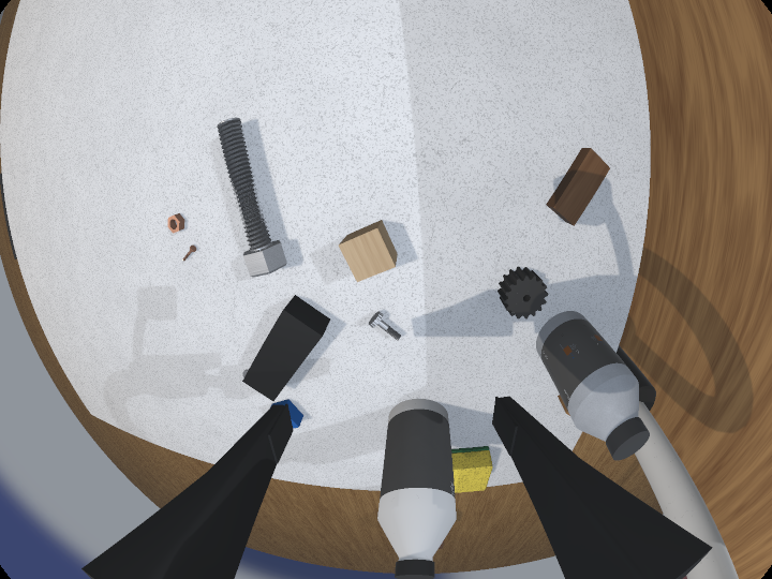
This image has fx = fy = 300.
How far does the hand have to reach forward to get level with the block located at (x=578, y=186)? About 62mm
Lateral offset direction of the block located at (x=578, y=186) relative to the TCP: left or right? Right
Give me the range from the camera to the gear located at (x=520, y=287). About 208mm
